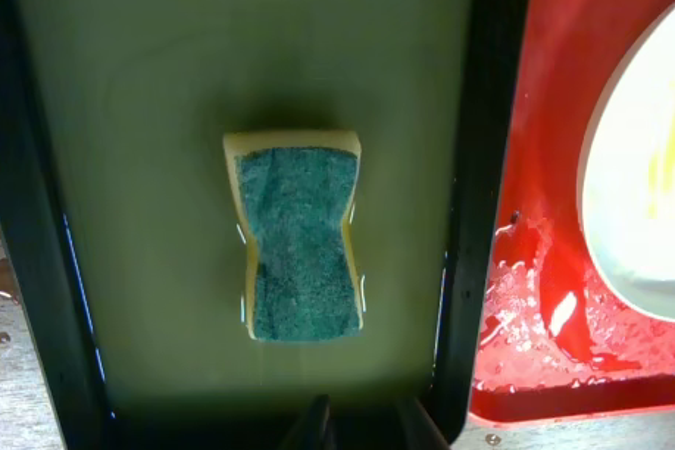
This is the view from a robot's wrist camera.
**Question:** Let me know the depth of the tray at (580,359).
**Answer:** 0.291 m

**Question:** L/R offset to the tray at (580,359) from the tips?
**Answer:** right: 0.130 m

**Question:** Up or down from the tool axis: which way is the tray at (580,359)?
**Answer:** down

